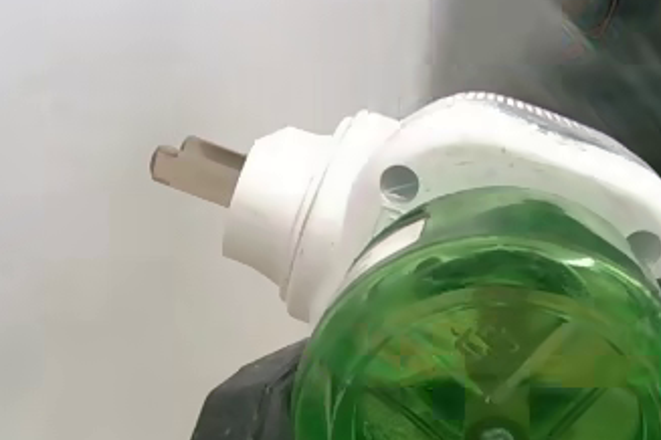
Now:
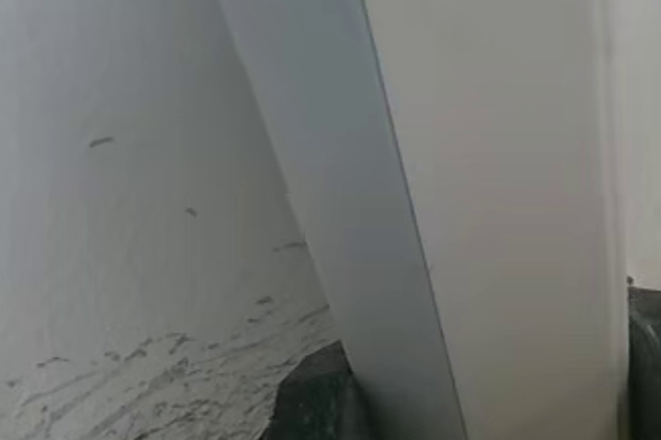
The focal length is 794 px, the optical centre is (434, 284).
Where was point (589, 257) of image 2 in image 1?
moved
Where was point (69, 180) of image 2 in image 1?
out of view
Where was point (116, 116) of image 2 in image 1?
out of view
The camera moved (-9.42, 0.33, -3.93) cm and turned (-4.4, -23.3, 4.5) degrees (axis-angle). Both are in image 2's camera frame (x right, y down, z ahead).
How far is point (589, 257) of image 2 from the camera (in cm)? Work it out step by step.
In image 1: it moved, so can't triangulate
Estimated depth ~ 7.2 cm
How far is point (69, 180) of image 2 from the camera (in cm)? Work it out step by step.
In image 1: out of view, so can't triangulate
Estimated depth ~ 10.2 cm
